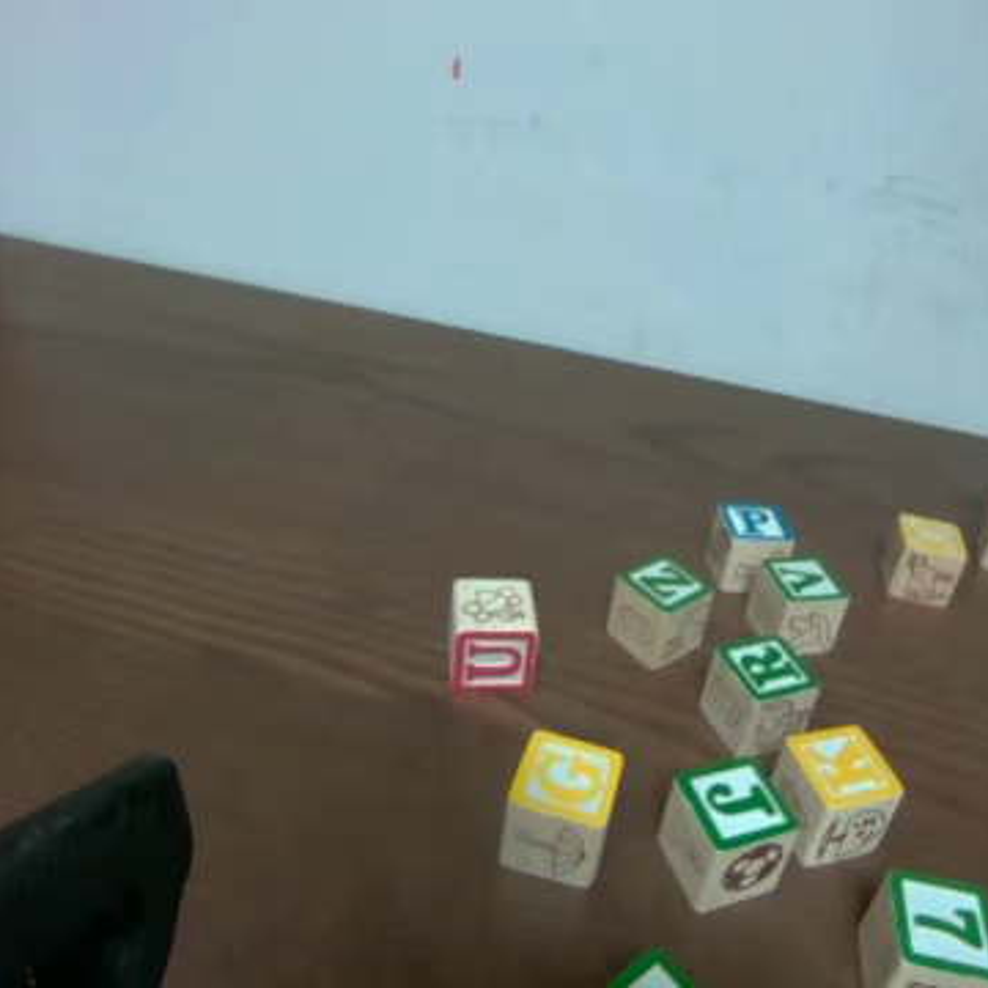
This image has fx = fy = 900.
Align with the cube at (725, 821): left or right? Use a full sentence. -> The cube at (725, 821) lies to the gripper's right.
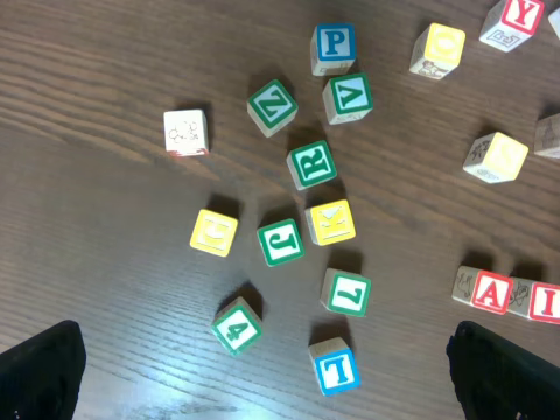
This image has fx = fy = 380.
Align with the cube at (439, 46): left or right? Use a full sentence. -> The cube at (439, 46) lies to the gripper's right.
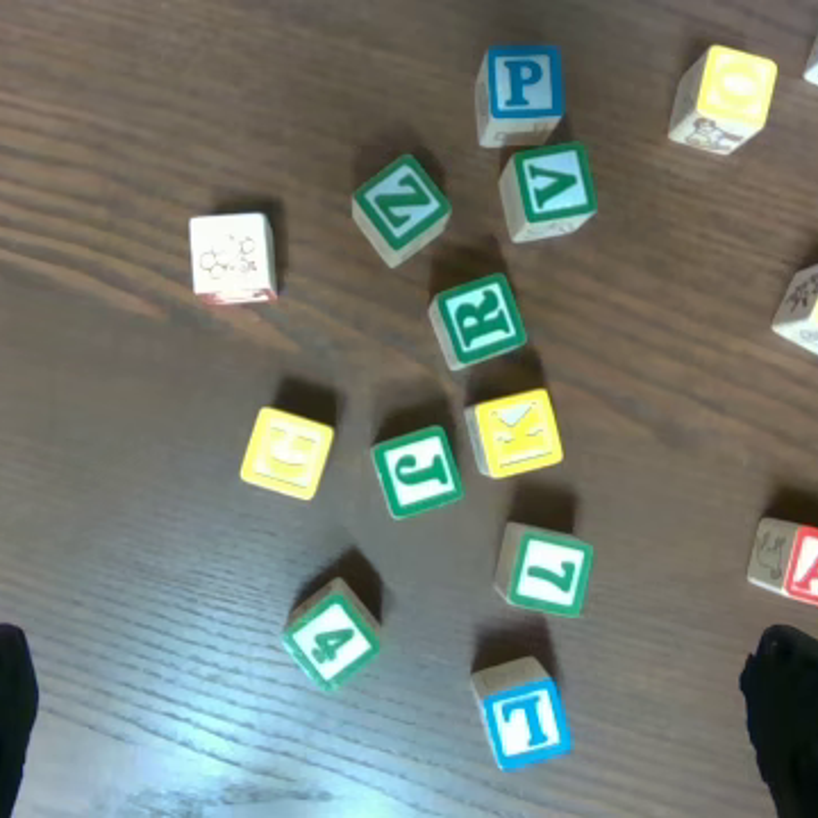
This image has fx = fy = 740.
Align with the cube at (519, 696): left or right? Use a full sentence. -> The cube at (519, 696) lies to the gripper's right.
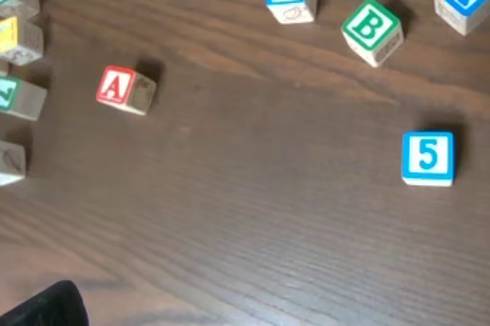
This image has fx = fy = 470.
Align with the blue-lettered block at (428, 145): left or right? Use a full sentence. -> The blue-lettered block at (428, 145) lies to the gripper's right.
